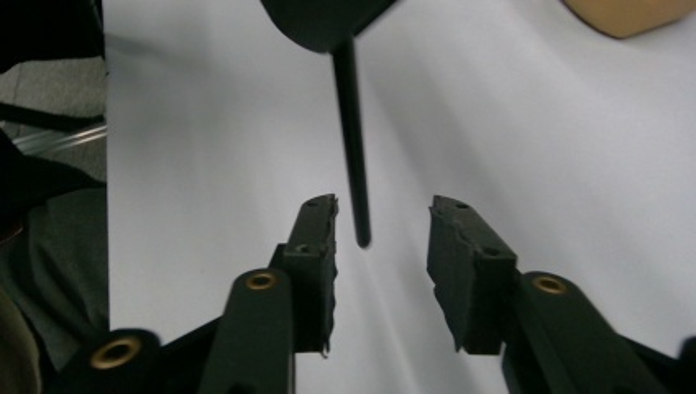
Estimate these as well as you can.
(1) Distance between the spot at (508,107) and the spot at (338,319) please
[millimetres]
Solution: I get 140mm.
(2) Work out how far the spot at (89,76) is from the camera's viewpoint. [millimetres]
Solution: Maybe 999mm.
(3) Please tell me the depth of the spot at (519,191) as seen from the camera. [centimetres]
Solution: 16.8cm, roughly.
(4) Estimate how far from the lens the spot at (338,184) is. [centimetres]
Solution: It's roughly 18.0cm from the lens.
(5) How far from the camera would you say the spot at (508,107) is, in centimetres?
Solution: Close to 19.0cm.
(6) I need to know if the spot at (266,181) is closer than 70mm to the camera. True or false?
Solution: False.
